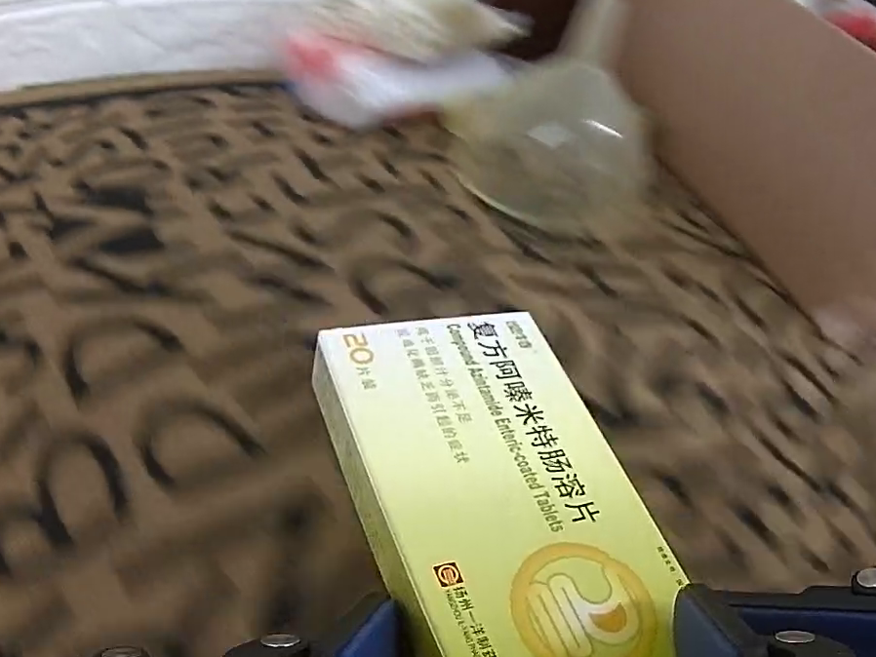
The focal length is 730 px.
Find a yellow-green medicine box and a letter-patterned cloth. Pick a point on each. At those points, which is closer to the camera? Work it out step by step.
Yellow-green medicine box: pixel (506, 495), depth ≈ 15.7 cm
Letter-patterned cloth: pixel (18, 358), depth ≈ 17.8 cm
Compare the depths: 15.7 < 17.8
Closer: yellow-green medicine box
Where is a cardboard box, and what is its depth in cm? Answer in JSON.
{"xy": [847, 163], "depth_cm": 27.1}
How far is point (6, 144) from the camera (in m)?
0.246
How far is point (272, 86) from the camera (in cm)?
33.0
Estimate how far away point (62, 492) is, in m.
0.158
